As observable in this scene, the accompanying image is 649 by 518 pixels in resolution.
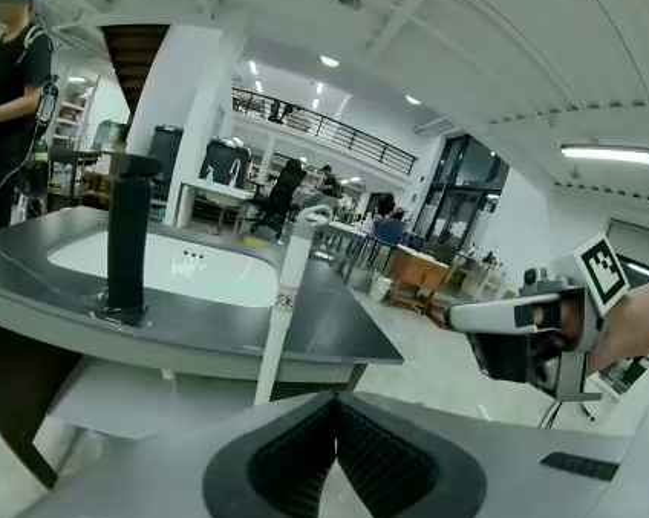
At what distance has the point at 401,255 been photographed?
293.1 cm

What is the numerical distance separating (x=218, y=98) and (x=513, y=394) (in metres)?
4.31

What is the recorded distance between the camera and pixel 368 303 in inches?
105.50

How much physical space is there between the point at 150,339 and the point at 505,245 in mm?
5478

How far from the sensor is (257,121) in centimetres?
680.4

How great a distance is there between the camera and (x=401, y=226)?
348.8 centimetres

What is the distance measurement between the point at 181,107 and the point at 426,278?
381.6cm

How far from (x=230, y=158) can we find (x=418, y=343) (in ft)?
9.82

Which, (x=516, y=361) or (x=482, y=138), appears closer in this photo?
(x=516, y=361)

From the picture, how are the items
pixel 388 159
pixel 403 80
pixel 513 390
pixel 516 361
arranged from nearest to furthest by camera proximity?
pixel 516 361, pixel 513 390, pixel 403 80, pixel 388 159

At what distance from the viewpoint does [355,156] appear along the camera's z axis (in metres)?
7.02

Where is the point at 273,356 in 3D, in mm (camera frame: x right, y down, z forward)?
(-60, 112, 248)

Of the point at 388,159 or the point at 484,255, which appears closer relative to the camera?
the point at 484,255

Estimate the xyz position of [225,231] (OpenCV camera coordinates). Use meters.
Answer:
(-1.154, -0.335, 2.612)

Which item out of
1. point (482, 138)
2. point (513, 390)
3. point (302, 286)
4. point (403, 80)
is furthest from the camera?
point (482, 138)

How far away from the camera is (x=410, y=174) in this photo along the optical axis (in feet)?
23.96

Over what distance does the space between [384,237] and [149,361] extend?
139.50 inches

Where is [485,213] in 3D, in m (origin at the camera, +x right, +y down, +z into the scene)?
(4.064, -1.239, 5.133)

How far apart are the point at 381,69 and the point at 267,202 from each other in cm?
219.6

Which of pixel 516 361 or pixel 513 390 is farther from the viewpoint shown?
pixel 513 390

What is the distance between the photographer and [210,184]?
90.38 inches

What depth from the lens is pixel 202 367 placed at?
25.8 centimetres

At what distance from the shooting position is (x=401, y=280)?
9.217ft
